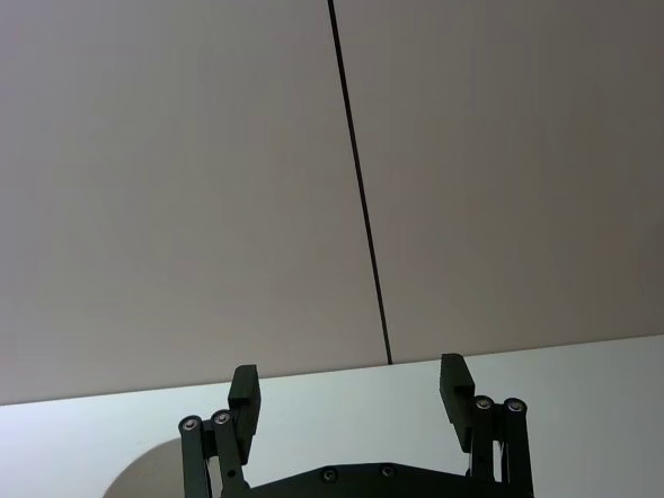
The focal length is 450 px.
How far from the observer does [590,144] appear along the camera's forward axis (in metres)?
0.36

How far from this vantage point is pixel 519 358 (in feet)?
1.56

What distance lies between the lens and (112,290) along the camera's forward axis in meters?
0.47

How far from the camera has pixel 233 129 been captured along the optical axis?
1.248 ft

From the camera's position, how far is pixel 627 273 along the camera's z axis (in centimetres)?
42.3

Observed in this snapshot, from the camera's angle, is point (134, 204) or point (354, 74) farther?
point (134, 204)

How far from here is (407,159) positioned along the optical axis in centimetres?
38.4

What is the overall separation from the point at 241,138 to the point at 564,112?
26.9 cm

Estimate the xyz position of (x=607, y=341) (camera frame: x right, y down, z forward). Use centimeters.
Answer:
(29.7, 10.0, 47.1)

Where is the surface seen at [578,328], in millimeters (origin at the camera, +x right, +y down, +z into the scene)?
(260, 84, 462)

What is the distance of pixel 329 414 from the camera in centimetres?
46.2

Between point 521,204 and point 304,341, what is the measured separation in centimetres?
26.4

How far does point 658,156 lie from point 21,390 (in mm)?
729

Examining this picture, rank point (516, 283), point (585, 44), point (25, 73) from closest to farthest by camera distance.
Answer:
1. point (585, 44)
2. point (25, 73)
3. point (516, 283)

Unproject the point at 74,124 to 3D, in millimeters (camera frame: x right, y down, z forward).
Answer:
(-224, -109, 387)

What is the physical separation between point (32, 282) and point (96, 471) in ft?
0.68

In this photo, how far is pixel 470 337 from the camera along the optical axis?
476 millimetres

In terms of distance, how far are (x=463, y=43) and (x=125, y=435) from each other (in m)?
0.51

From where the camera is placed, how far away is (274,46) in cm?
34.7

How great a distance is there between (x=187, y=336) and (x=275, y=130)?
25.6 centimetres

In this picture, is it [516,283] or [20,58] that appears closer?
[20,58]

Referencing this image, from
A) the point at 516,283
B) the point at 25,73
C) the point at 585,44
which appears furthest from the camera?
the point at 516,283

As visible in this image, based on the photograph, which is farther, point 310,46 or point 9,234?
point 9,234
